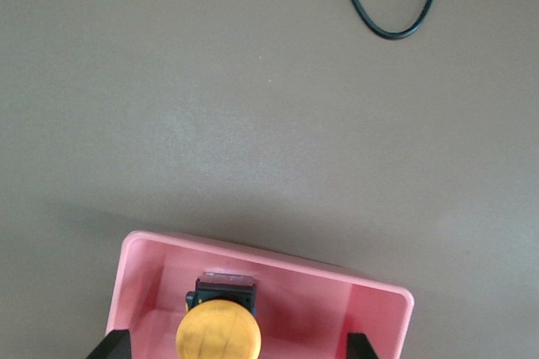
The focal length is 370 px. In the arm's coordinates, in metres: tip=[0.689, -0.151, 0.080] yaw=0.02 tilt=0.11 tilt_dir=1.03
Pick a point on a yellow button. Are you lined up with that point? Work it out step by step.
Yellow button: at (217, 340)
Going straight down, the gripper lands at: (242, 341)
Error right in the image ≈ -0.011 m
Error up in the image ≈ 0.001 m
Image right, in the arm's axes = (cos(yaw), sin(yaw)) = (cos(0.02), sin(0.02)) = (1.000, 0.020)
Image up, in the arm's axes = (-sin(yaw), cos(yaw)) = (-0.020, 1.000)
Move = error right × image right + error up × image up = -0.011 × (1.000, 0.020) + 0.001 × (-0.020, 1.000) = (-0.011, 0.001) m
New position = tip + move = (0.689, -0.151) + (-0.011, 0.001) = (0.678, -0.150) m
Distance to move = √((-0.011)² + 0.001²) = 0.011 m
Lined up (within 0.02 m)? 0.011 < 0.02, so yes
